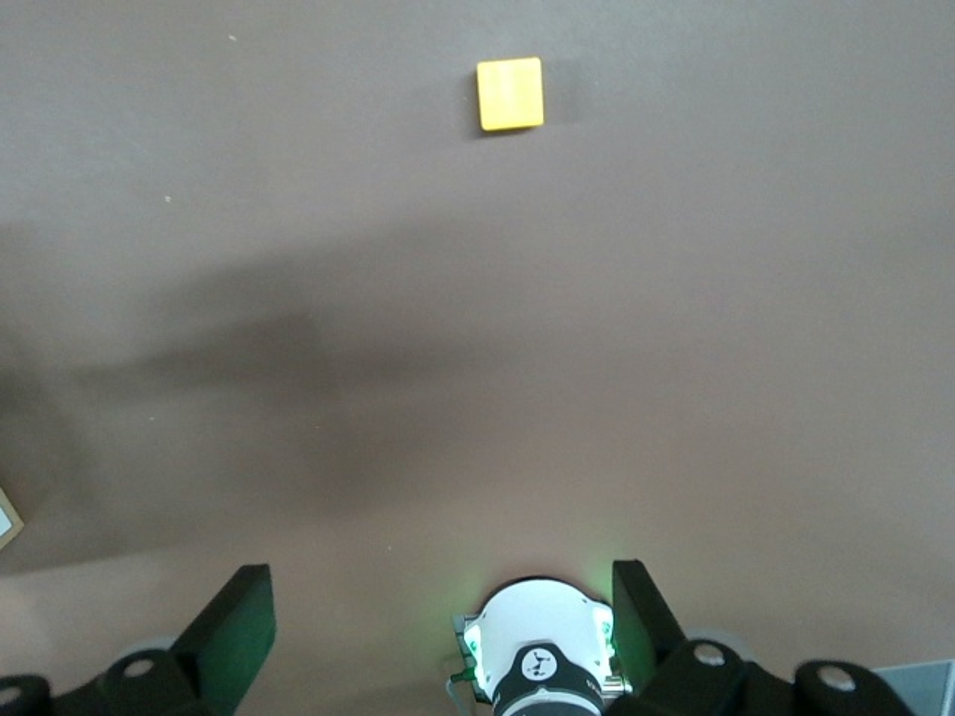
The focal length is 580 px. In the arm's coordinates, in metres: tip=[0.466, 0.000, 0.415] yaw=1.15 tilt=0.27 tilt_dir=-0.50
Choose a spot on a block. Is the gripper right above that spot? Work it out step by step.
Block: pixel (508, 93)
Going straight down, the gripper lands at: (473, 258)
Offset right in the picture ≈ 0.031 m
Offset up in the picture ≈ 0.142 m
Picture right, in the arm's axes = (cos(yaw), sin(yaw)) = (cos(1.15), sin(1.15)) = (0.408, 0.913)
Picture up, in the arm's axes = (-sin(yaw), cos(yaw)) = (-0.913, 0.408)
Move = offset right × picture right + offset up × picture up = 0.031 × (0.408, 0.913) + 0.142 × (-0.913, 0.408) = (-0.117, 0.086) m
Target = tip + move = (0.466, 0.000) + (-0.117, 0.086) = (0.349, 0.086) m
Distance to move = √((-0.117)² + 0.086²) = 0.145 m
Lined up (within 0.02 m)? 0.145 ≥ 0.02, so no
